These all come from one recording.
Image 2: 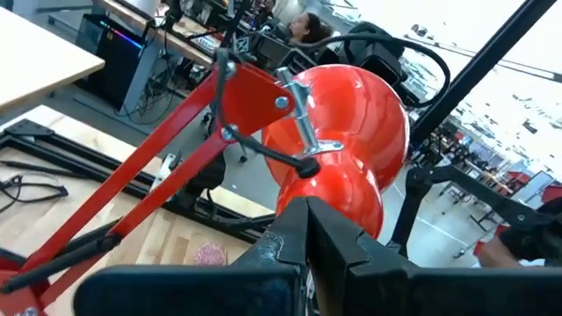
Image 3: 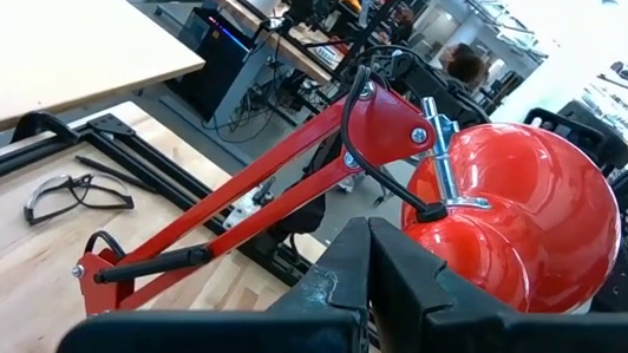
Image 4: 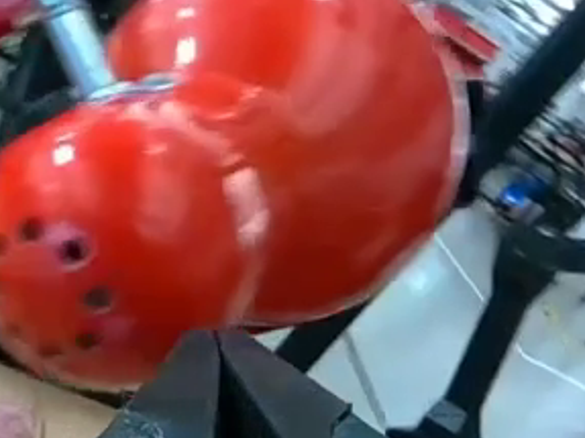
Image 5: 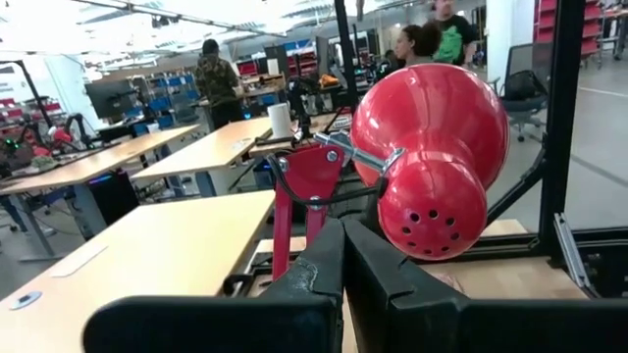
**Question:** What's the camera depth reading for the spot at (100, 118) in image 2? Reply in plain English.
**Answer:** I'd estimate 207.2 cm.

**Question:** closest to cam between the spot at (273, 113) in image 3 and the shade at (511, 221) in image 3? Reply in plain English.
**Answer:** The shade at (511, 221) in image 3 is in front.

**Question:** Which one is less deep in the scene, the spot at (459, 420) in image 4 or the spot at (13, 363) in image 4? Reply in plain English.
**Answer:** Going with the spot at (13, 363) in image 4.

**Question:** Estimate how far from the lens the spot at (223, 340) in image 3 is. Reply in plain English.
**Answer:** The depth is 3.5 cm.

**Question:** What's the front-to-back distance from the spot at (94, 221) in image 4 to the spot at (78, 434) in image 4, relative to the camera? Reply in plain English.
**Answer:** About 53.8 cm further away.

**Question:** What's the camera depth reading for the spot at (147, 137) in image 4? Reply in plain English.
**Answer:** 12.6 cm or so.

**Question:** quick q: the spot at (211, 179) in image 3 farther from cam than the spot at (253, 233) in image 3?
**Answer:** yes

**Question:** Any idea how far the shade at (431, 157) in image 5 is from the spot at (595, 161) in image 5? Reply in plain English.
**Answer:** Around 374.0 cm, point to point.

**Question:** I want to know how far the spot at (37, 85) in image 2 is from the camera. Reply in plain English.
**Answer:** 75.0 cm, roughly.

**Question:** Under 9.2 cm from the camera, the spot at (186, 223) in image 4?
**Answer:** no

